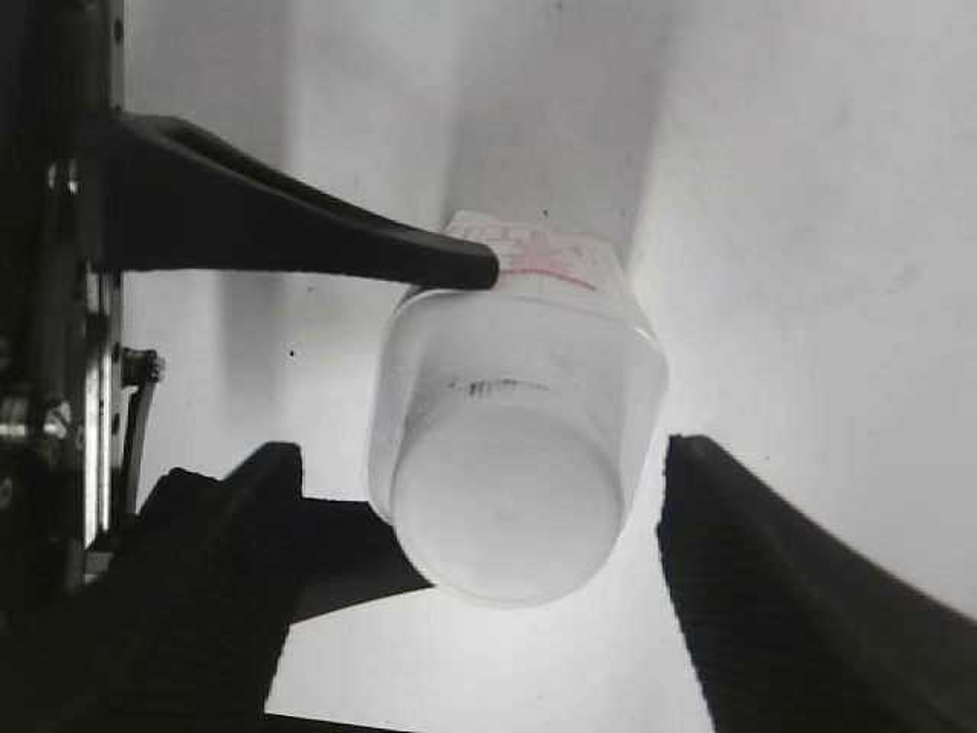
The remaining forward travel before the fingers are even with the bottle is 1.1cm.
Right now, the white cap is 0.4cm from the gripper tips.
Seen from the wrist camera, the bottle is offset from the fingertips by 0.6cm to the right.
